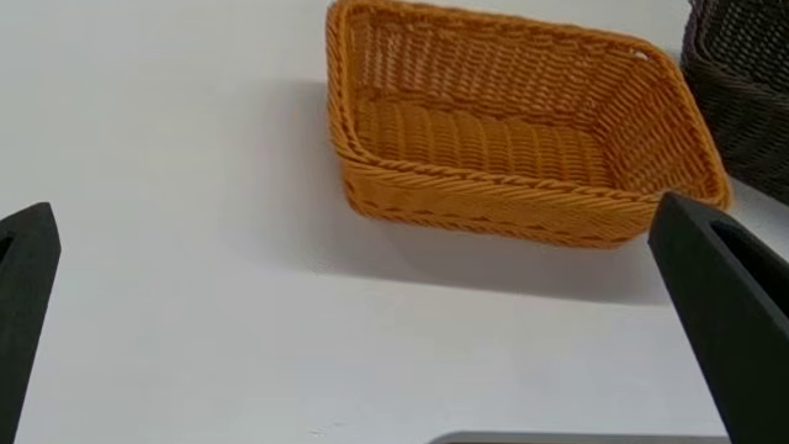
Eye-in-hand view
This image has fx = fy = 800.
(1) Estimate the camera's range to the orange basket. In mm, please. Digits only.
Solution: 686
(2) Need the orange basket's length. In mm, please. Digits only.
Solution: 288
